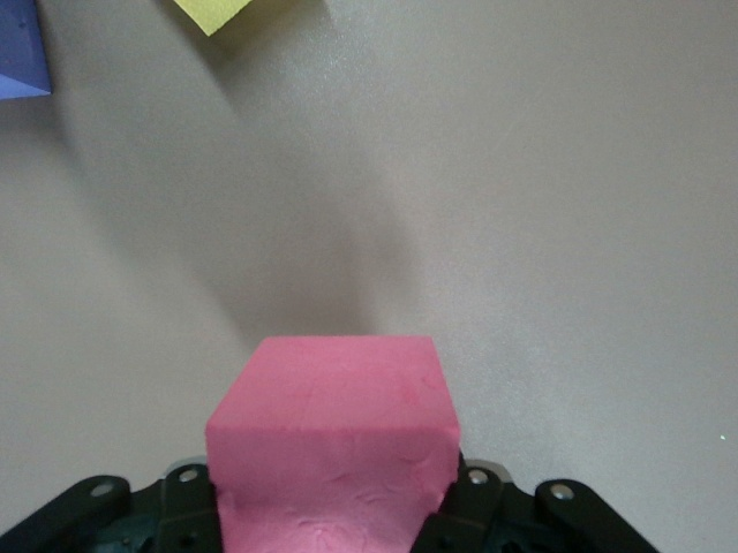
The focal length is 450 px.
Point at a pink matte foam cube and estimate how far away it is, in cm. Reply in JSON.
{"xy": [331, 437], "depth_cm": 10.6}
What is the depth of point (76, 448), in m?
0.241
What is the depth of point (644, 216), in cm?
21.9
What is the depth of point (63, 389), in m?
0.236
